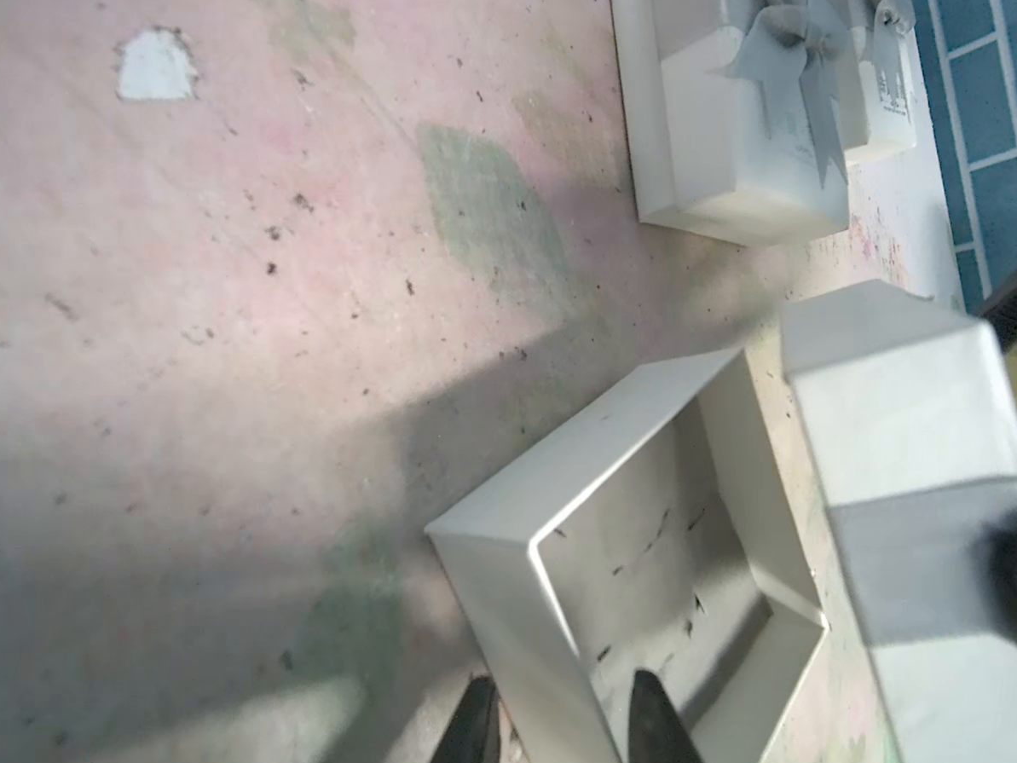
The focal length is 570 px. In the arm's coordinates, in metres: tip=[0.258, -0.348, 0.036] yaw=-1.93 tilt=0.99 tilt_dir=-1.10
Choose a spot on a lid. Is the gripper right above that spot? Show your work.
Lid: at (914, 464)
Going straight down, the gripper lands at: (562, 681)
Error right in the picture ≈ 0.010 m
Error up in the picture ≈ 0.033 m
Picture right, in the arm's axes = (cos(yaw), sin(yaw)) = (cos(-1.93), sin(-1.93)) = (-0.352, -0.936)
Picture up, in the arm's axes = (-sin(yaw), cos(yaw)) = (0.936, -0.352)
Move = error right × picture right + error up × picture up = 0.010 × (-0.352, -0.936) + 0.033 × (0.936, -0.352) = (0.027, -0.021) m
New position = tip + move = (0.258, -0.348) + (0.027, -0.021) = (0.285, -0.369) m
Distance to move = √(0.027² + (-0.021)²) = 0.034 m
Lined up (within 0.02 m)? 0.034 ≥ 0.02, so no
